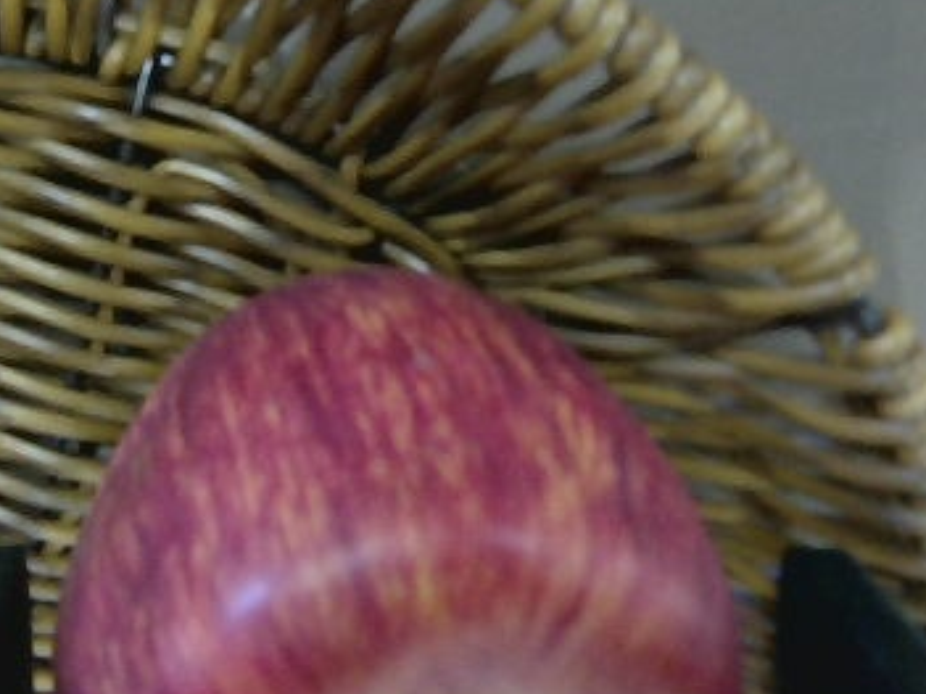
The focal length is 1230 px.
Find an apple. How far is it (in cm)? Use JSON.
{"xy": [394, 568], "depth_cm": 10.8}
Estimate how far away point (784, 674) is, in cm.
13.4
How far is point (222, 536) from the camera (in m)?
0.113
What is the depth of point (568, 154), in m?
0.150
